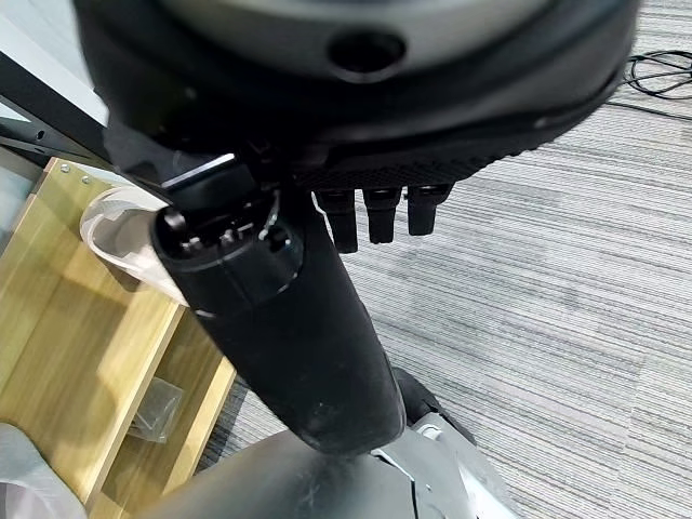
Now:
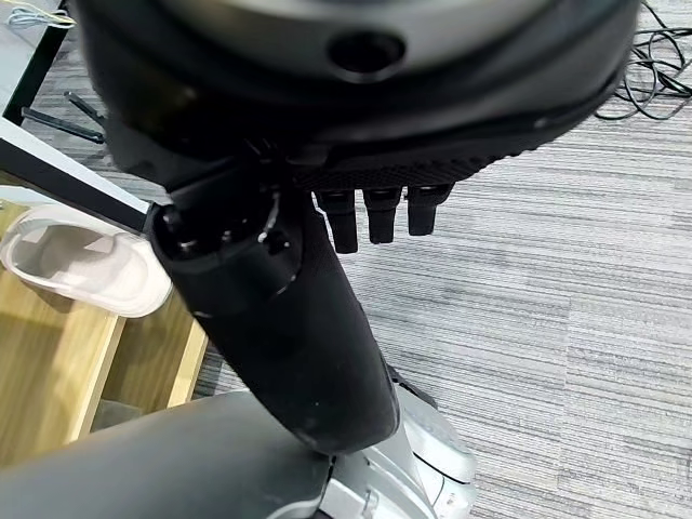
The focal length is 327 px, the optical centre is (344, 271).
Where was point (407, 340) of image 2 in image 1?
[452, 368]
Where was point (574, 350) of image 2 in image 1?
[640, 413]
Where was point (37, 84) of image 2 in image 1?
hidden
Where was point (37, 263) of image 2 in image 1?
[112, 241]
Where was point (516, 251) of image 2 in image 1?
[590, 293]
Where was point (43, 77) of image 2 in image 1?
hidden
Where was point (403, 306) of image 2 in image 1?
[454, 332]
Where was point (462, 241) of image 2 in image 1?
[528, 273]
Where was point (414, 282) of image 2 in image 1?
[469, 309]
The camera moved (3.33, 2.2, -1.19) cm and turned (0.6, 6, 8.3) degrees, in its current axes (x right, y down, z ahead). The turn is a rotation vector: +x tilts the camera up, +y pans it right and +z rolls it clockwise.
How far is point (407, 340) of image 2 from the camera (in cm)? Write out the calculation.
In image 1: (452, 368)
Lens distortion: small
Corrected for the turn = (452, 368) rotated by (-0.6, -6, -8.3) degrees = (428, 355)
Parallax in x = 428 - 407 = 21 px
Pixels from centre = 428 - 344 = 84 px
Depth = (focal length * move right - pixels from centre * move ahead) / parallax = (327 * 3.33 - 84 * (-1.19)) / 21 = (1088.91 - (-99.96)) / 21 = 1188.87 / 21 = 56.6 cm
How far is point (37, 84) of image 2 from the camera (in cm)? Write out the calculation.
In image 1: hidden, so can't triangulate
Estimated depth ~ 94.7 cm
